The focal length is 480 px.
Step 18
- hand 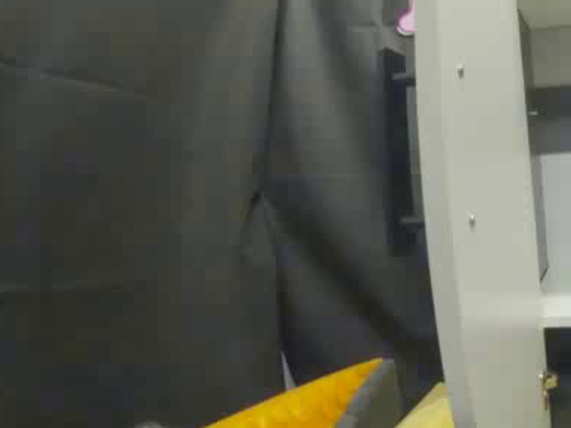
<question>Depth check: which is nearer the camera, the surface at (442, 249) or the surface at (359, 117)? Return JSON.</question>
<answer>{"estimate": "surface at (442, 249)"}</answer>
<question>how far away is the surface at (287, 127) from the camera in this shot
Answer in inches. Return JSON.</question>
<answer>{"estimate_in": 44.6}</answer>
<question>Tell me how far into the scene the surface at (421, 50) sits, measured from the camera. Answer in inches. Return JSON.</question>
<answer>{"estimate_in": 8.6}</answer>
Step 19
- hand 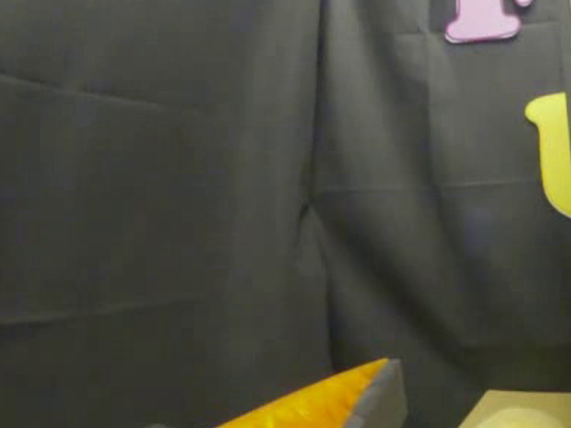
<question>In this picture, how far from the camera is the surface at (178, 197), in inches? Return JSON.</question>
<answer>{"estimate_in": 34.7}</answer>
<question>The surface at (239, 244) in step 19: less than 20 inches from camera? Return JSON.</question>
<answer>{"estimate": false}</answer>
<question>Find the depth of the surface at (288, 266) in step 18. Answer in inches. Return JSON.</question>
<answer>{"estimate_in": 45.3}</answer>
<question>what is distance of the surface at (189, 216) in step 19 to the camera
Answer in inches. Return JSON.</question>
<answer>{"estimate_in": 35.2}</answer>
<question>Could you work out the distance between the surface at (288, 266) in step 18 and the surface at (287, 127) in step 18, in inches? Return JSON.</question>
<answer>{"estimate_in": 14.6}</answer>
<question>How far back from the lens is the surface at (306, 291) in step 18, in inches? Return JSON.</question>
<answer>{"estimate_in": 44.6}</answer>
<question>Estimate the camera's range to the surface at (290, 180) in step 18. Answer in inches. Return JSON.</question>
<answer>{"estimate_in": 44.5}</answer>
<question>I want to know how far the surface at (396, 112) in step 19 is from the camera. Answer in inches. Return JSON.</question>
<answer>{"estimate_in": 40.3}</answer>
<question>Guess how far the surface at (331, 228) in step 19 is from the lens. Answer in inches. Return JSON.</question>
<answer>{"estimate_in": 43.0}</answer>
